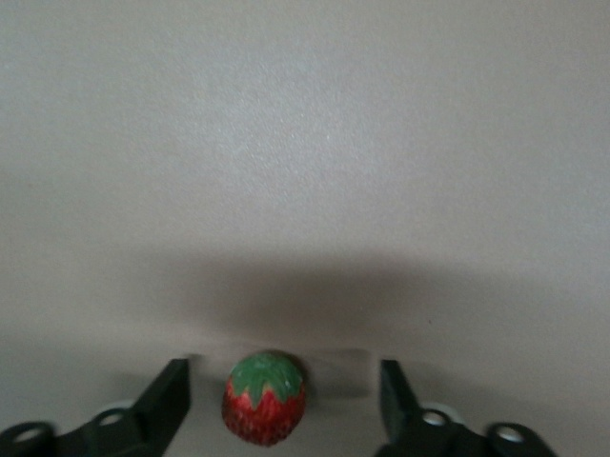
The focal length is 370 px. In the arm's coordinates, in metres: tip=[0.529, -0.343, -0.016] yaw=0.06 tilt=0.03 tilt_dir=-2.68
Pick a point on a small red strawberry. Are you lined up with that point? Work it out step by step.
Small red strawberry: pixel (263, 400)
Where the gripper would land: (284, 372)
Error right in the picture ≈ -0.005 m
Error up in the picture ≈ 0.004 m
Picture right, in the arm's axes = (cos(yaw), sin(yaw)) = (cos(0.06), sin(0.06)) = (0.998, 0.060)
Picture up, in the arm's axes = (-sin(yaw), cos(yaw)) = (-0.060, 0.998)
Move = error right × picture right + error up × picture up = -0.005 × (0.998, 0.060) + 0.004 × (-0.060, 0.998) = (-0.005, 0.004) m
Goal = tip + move = (0.529, -0.343) + (-0.005, 0.004) = (0.524, -0.339) m
Distance to move = √((-0.005)² + 0.004²) = 0.006 m
Lined up (within 0.02 m)? 0.006 < 0.02, so yes
